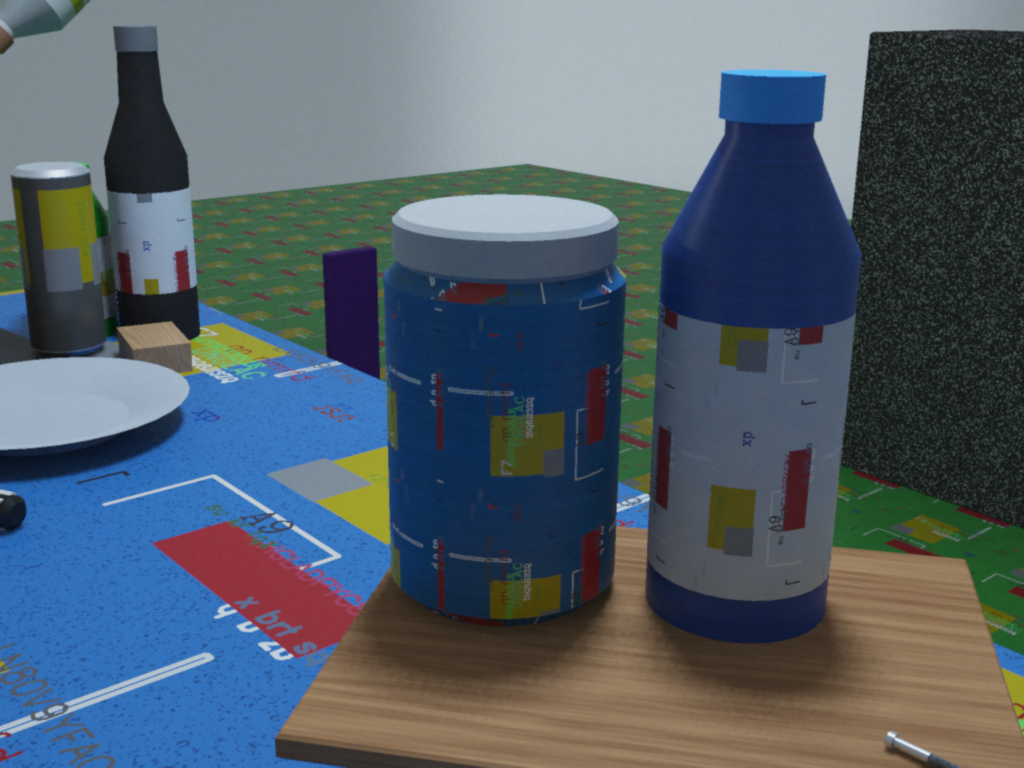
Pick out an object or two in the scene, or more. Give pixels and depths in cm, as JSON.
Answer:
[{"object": "jar", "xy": [503, 404], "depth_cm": 35.6}, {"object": "block", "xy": [156, 346], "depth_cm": 83.9}]

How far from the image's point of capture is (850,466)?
8.549ft

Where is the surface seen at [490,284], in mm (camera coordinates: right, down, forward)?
(-6, -29, 350)

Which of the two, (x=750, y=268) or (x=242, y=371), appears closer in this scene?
(x=750, y=268)

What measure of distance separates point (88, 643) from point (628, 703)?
26.2 centimetres

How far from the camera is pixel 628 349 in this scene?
3453 mm

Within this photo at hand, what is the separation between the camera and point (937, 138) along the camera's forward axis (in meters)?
2.301

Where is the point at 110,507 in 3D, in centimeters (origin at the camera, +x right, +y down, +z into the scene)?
(-21.0, 6.5, 63.2)

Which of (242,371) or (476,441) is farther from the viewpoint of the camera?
(242,371)

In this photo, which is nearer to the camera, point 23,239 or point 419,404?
point 419,404

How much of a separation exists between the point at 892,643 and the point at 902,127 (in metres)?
2.157

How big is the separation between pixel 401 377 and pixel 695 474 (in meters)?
0.094

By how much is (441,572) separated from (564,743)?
2.92 inches

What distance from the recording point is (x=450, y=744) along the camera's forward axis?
0.325 metres

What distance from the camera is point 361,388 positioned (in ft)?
2.697

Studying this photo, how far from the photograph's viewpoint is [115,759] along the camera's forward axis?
1.402ft

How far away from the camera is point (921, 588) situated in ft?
1.354

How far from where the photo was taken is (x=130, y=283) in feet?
2.955
